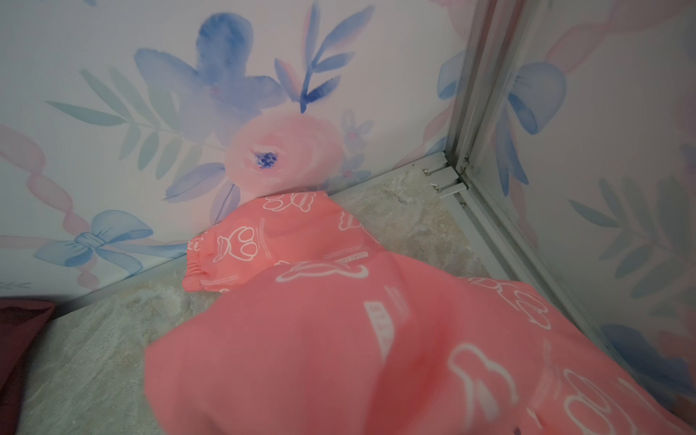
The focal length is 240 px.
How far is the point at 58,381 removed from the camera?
12.51 inches

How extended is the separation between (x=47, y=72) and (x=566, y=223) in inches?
18.41

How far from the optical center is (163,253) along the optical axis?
376 millimetres

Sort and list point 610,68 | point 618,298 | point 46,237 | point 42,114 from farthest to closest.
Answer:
point 46,237, point 618,298, point 42,114, point 610,68

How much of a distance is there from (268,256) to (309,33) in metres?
0.210

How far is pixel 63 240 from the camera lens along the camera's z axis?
30.3cm

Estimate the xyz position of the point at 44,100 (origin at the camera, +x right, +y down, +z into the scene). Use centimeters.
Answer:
(-22.6, -8.6, 19.2)

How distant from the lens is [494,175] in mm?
329

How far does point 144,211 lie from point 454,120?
413 mm

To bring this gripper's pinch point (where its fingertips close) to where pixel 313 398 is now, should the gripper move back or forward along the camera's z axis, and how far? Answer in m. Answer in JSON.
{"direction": "back", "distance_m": 0.029}

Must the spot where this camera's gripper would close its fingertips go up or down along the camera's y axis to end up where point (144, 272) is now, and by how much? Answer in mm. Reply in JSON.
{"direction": "down", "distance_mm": 30}

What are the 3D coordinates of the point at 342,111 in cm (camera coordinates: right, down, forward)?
(1.2, -11.0, 27.4)

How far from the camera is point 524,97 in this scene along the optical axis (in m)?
0.245

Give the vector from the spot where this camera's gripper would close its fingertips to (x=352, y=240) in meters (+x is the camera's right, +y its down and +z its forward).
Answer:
(0.025, -0.025, 0.182)

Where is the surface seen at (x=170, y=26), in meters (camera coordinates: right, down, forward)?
(-0.118, -0.131, 0.179)

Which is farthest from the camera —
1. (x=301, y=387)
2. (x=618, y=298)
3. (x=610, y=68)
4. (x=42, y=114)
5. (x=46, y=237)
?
(x=46, y=237)

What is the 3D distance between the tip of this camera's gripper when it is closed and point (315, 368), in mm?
15

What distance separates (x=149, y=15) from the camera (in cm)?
17.2

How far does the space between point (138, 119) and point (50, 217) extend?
0.565 feet

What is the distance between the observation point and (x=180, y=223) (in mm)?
338

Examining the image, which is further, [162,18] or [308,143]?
[308,143]

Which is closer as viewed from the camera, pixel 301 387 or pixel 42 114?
pixel 301 387

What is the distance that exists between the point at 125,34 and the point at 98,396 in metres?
0.377

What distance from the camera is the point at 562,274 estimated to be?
0.276m

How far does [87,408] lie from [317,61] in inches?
17.91

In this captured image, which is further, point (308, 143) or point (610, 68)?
point (308, 143)

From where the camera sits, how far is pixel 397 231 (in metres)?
0.304
